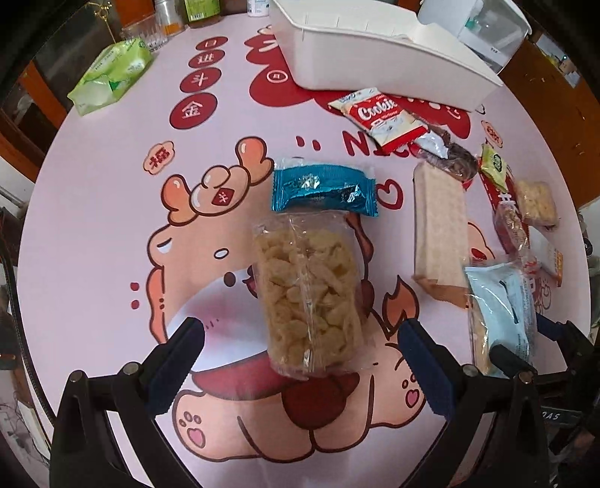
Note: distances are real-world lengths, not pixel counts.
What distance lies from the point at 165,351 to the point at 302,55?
0.252 metres

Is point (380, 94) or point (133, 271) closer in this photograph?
point (133, 271)

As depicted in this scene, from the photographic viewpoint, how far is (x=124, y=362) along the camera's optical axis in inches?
5.29

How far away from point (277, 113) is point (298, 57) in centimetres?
6.6

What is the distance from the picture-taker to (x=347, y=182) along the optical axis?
15.9 centimetres

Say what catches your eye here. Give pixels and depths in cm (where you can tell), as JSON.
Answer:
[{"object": "long wafer block", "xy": [441, 229], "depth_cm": 16.5}, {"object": "clear-wrapped puffed-rice snack bar", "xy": [309, 300]}, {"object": "teal foil packet", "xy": [323, 190], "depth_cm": 15.7}, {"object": "white storage bin", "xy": [360, 49]}, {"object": "red cookie packet", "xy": [379, 116], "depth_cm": 18.5}, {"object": "pale blue packet", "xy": [503, 304]}]

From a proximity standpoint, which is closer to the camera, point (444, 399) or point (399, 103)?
point (444, 399)

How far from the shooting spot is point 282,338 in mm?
124

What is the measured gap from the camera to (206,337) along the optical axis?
147 mm

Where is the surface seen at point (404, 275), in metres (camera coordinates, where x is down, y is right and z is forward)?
(0.017, 0.084, 0.169)

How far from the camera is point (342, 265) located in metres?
0.139

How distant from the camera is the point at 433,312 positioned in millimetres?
163

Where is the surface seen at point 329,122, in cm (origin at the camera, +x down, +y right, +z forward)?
(-13.0, 3.0, 20.0)

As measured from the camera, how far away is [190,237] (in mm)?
163

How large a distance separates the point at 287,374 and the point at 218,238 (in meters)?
0.106

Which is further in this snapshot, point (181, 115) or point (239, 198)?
point (181, 115)

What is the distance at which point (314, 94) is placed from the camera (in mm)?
211

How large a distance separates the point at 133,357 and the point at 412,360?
0.194 meters
